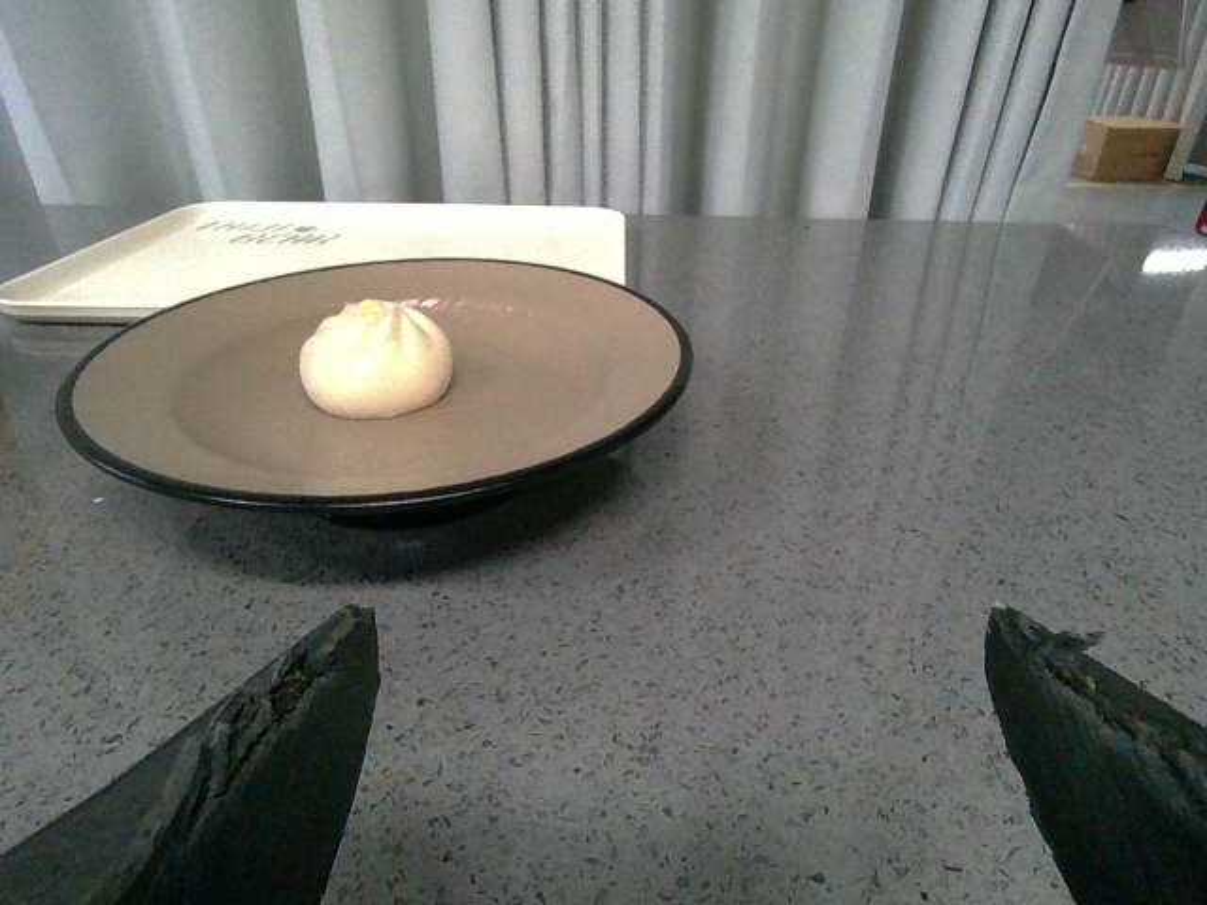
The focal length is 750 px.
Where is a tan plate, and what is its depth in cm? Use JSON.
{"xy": [191, 406], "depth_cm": 27.4}
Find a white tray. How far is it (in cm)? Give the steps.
Pixel: (198, 249)
Endpoints: (32, 272), (624, 225)
Apparent span = sqrt((624 - 32)**2 + (272 - 225)**2) = 594 px
Real span ~ 41.6 cm
Depth = focal length * real span / apparent span = 750 * 41.6 / 594 = 52.5 cm
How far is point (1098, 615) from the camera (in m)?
0.23
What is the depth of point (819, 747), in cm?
18.7
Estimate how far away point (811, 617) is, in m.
0.23
